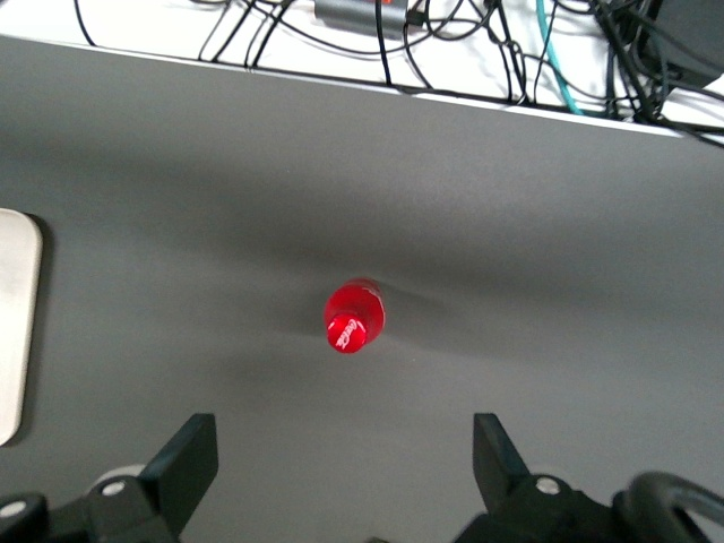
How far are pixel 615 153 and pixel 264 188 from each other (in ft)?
1.235

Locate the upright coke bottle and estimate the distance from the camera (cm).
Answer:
(353, 316), 29.3 cm

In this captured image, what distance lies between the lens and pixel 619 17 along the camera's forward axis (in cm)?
43.4

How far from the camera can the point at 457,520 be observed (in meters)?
0.481

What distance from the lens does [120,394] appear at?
48.3cm

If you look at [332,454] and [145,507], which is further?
[332,454]

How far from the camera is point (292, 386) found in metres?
0.478

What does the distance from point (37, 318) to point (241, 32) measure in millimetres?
386

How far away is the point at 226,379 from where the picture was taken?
0.479 meters

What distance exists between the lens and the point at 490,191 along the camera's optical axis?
463mm

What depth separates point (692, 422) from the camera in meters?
0.470

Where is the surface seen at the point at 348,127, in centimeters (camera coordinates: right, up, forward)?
(-2.0, 15.4, 46.3)

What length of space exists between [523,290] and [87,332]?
0.480m

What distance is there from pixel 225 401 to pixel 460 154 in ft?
1.216

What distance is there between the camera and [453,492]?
0.479 m

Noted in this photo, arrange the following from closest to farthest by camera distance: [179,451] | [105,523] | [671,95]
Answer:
[105,523] < [179,451] < [671,95]

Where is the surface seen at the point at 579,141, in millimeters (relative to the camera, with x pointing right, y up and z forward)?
(225, 138, 459)
